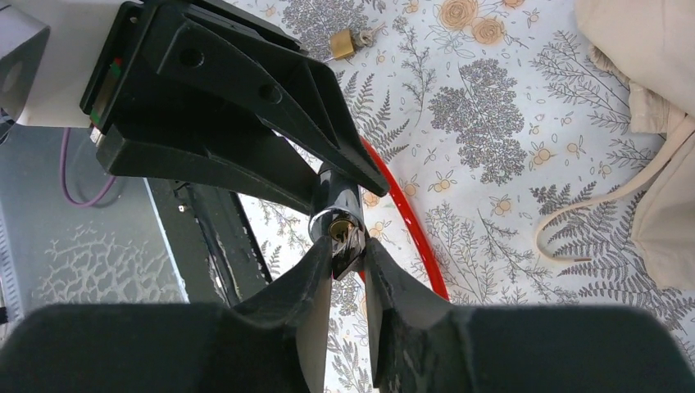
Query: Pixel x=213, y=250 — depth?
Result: ~463 mm.
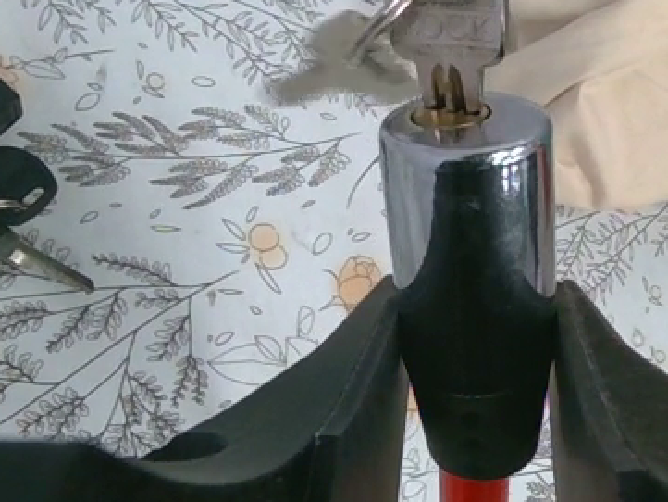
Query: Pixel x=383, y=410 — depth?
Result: ~105 mm.
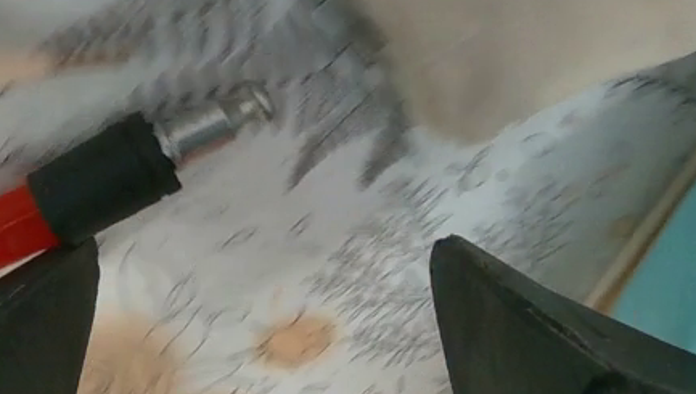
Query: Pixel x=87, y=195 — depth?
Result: ~127 mm.
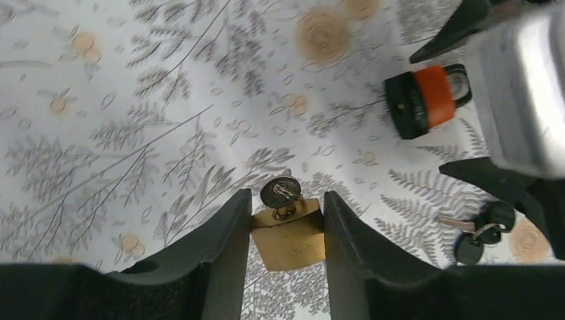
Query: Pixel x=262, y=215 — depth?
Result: ~151 mm.
